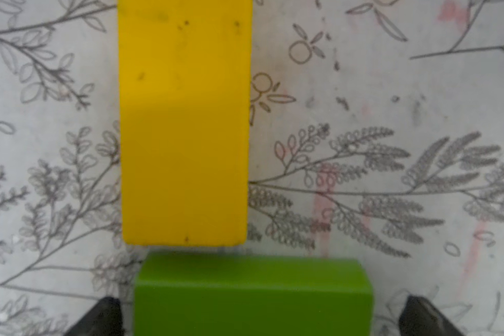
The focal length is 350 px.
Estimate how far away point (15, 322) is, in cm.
9.8
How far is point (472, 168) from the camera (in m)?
0.100
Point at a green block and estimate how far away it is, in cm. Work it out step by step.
Position in the image: (241, 323)
Opposite edges: (134, 321), (369, 326)
Size in the image = sqrt((369 - 134)^2 + (326 - 321)^2) = 235 px
True size ≈ 5.8 cm
Distance = focal length * true size / size in the image = 350 * 5.8 / 235 = 8.6 cm
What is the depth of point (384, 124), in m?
0.097
